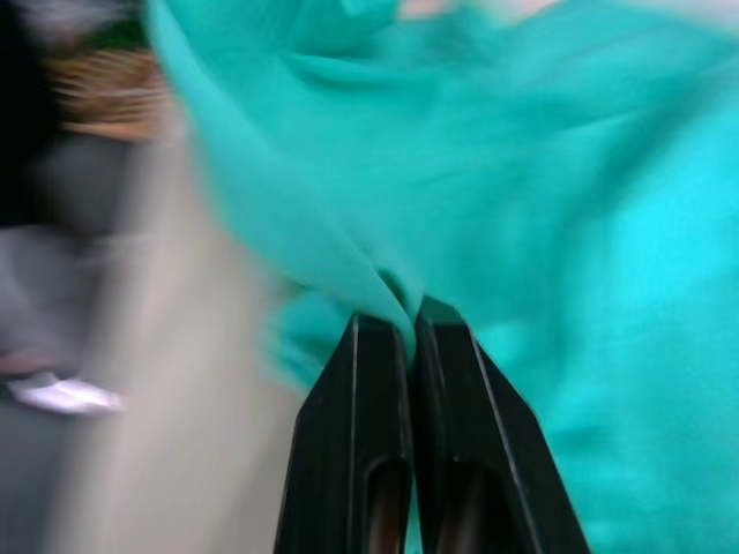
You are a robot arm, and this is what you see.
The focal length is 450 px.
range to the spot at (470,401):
0.06 m
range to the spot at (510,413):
0.06 m
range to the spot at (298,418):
0.06 m
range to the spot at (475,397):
0.06 m
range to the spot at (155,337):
0.17 m
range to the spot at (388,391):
0.06 m
